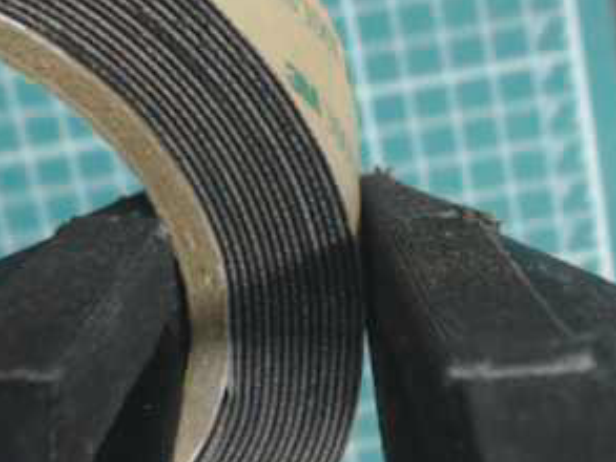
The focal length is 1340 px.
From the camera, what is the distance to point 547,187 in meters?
0.313

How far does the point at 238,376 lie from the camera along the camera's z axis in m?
0.146

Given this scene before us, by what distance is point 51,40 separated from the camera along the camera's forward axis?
12.3 centimetres

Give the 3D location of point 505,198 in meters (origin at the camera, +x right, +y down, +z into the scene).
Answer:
(0.046, -0.008, 0.314)

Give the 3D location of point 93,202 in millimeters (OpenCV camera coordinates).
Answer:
(-50, -7, 313)

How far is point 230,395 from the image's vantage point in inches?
5.80

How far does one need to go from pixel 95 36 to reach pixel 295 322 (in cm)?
3.8

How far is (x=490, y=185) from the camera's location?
0.313 metres

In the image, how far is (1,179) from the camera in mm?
311

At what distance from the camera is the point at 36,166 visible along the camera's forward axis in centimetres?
31.0

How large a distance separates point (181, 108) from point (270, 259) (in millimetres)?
20

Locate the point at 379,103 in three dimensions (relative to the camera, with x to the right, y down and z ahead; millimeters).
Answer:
(16, -29, 306)

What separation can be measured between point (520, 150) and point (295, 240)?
0.596ft

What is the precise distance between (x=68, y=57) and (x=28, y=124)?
0.615ft

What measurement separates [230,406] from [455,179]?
17.2 centimetres

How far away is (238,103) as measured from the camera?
0.127 m

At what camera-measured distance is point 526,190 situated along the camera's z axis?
1.028 feet
